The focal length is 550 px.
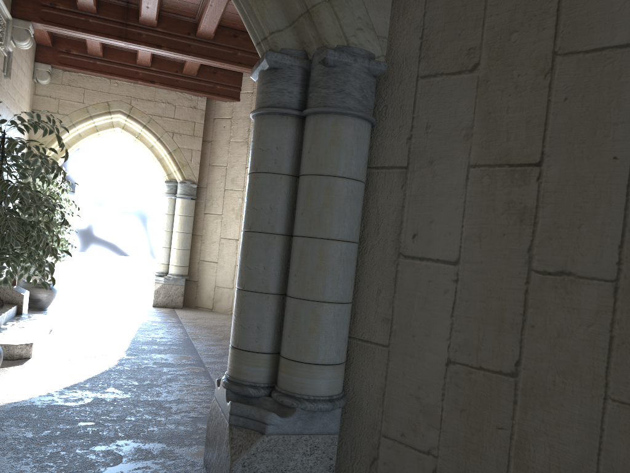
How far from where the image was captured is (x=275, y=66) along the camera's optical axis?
2077 mm

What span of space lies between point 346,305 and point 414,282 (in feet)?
0.88

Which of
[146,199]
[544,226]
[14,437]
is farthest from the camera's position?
[146,199]

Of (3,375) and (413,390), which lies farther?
(3,375)

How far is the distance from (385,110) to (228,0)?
11.4 feet

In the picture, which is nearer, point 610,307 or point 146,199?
point 610,307

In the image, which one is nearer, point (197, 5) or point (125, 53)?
point (197, 5)

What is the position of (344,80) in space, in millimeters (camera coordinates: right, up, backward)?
(107, 661, -1993)

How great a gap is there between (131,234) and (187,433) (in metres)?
6.84

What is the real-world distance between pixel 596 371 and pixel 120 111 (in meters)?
6.93

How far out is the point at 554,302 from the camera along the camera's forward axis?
1668 mm

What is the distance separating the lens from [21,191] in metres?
2.76

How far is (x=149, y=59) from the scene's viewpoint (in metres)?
6.81

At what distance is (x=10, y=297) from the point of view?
5.06 meters

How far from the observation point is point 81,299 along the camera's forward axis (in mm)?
7389

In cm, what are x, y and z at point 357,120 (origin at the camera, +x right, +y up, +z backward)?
(16, 52, -202)

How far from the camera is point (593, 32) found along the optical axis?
5.37 ft

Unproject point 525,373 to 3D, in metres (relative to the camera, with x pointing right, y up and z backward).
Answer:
(0.66, -0.35, -1.71)

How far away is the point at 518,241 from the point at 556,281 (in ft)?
0.57

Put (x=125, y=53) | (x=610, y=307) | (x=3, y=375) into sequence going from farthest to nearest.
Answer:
(x=125, y=53) > (x=3, y=375) > (x=610, y=307)

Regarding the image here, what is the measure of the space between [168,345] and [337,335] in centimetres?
328

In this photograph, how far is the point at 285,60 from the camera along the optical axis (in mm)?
2069

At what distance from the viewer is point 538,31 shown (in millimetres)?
1748
